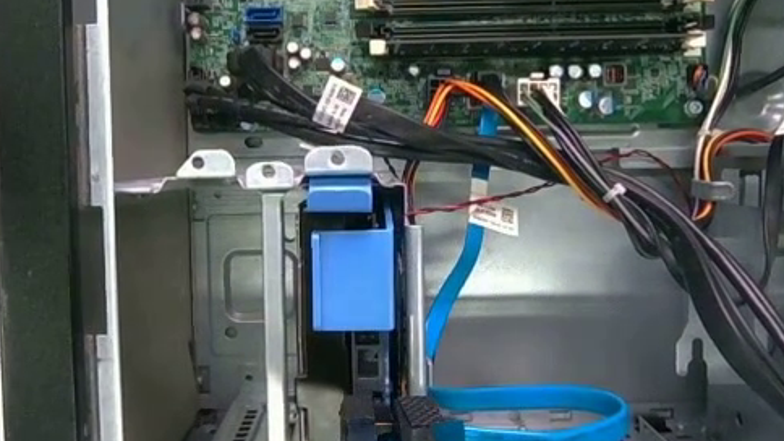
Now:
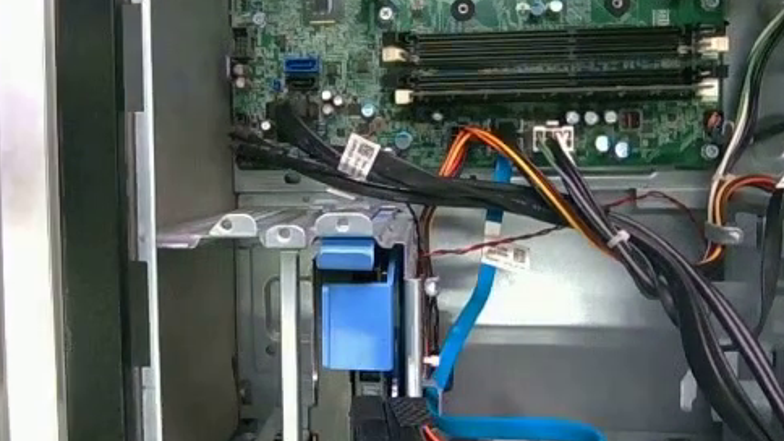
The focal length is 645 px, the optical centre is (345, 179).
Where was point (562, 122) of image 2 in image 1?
[547, 75]
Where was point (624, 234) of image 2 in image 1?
[620, 187]
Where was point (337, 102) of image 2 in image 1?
[305, 56]
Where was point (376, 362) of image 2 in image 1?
[376, 320]
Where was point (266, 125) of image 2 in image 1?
[225, 80]
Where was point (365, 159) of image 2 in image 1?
[344, 106]
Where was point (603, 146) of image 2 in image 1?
[586, 102]
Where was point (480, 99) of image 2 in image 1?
[459, 51]
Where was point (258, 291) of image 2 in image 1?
[216, 267]
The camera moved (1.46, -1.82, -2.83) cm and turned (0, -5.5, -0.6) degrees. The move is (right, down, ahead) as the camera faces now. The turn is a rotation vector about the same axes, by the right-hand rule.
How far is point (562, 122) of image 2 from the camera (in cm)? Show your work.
In image 1: (547, 75)
Lens distortion: small
With the camera's turn undone = (547, 75) rotated by (0, 5.5, 0.6) degrees = (618, 74)
Parallax in x = 618 − 562 = 56 px
Pixels from centre = 618 − 345 = 273 px
Depth = (focal length × move right − pixels from centre × move ahead) / parallax = (645 × 1.46 − 273 × (-2.83)) / 56 = (941.7 − (-772.59)) / 56 = 1714.29 / 56 = 30.6 cm
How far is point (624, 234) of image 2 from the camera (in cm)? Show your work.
In image 1: (620, 187)
Lens distortion: small
With the camera's turn undone = (620, 187) rotated by (0, 5.5, 0.6) degrees = (696, 191)
Parallax in x = 696 − 624 = 72 px
Pixels from centre = 696 − 345 = 351 px
Depth = (focal length × move right − pixels from centre × move ahead) / parallax = (645 × 1.46 − 351 × (-2.83)) / 72 = (941.7 − (-993.33)) / 72 = 1935.03 / 72 = 26.9 cm
